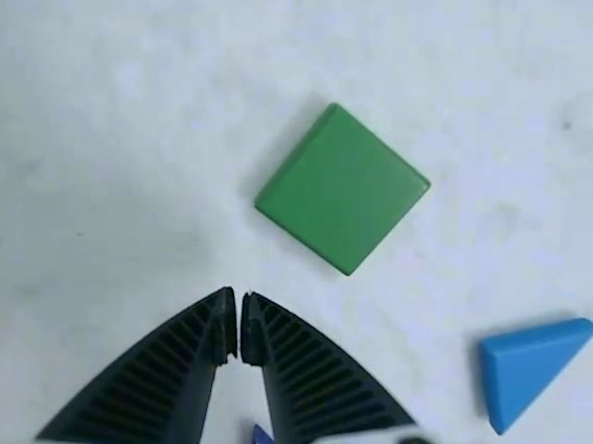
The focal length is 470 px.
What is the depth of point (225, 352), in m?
0.12
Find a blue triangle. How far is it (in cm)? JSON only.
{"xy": [531, 367], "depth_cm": 15.4}
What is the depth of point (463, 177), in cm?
14.2
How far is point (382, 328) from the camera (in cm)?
15.7
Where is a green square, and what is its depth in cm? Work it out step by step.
Location: (342, 190)
Edge pixels: (299, 240), (383, 142)
Size in the image = sqrt((383 - 299)^2 + (240 - 142)^2) = 129 px
Physical size: about 3.6 cm
Depth = focal length * physical size / size in the image = 470 * 3.6 / 129 = 13.1 cm
